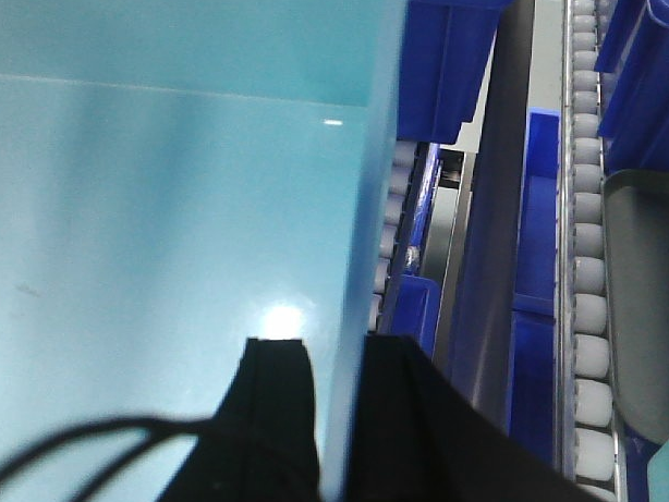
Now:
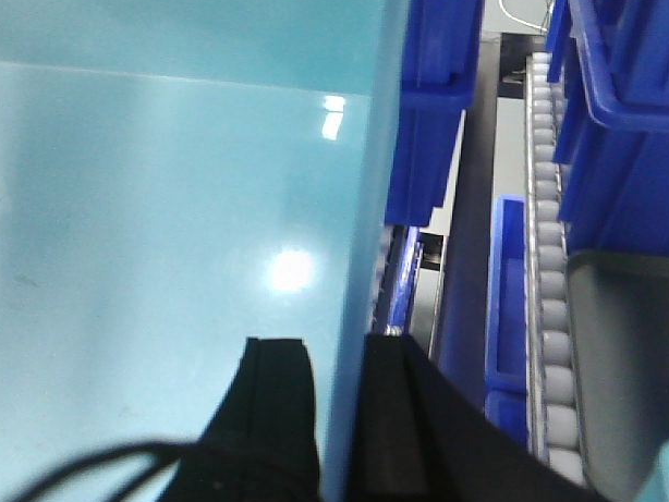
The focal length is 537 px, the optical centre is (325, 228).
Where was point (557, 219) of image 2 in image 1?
[596, 135]
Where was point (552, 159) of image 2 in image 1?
[593, 67]
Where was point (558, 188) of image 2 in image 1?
[597, 100]
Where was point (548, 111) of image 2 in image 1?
[590, 12]
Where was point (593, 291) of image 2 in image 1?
[632, 213]
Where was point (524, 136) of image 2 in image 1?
[562, 41]
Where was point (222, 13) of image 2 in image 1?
out of view
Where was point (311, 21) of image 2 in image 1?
out of view
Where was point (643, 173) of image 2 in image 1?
out of view
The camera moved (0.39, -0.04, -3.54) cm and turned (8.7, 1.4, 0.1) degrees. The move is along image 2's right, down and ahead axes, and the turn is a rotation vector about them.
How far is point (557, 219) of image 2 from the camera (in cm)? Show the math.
Same point in image 1: (596, 135)
Lens distortion: small
Corrected for the turn = (596, 135) rotated by (-8.7, -1.4, -0.1) degrees = (576, 218)
Shift in x = 576 - 557 = 19 px
Pixels from centre = 576 - 325 = 251 px
Depth = (focal length * move right - pixels from centre * move ahead) / shift = (537 * 0.39 - 251 * (-3.54)) / 19 = (209.43 - (-888.54)) / 19 = 1097.97 / 19 = 57.8 cm
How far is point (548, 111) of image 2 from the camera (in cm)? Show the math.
Same point in image 1: (590, 12)
Lens distortion: small
Corrected for the turn = (590, 12) rotated by (-8.7, -1.4, -0.1) degrees = (562, 103)
Shift in x = 562 - 548 = 14 px
Pixels from centre = 562 - 325 = 237 px
Depth = (focal length * move right - pixels from centre * move ahead) / shift = (537 * 0.39 - 237 * (-3.54)) / 14 = (209.43 - (-838.98)) / 14 = 1048.41 / 14 = 74.9 cm
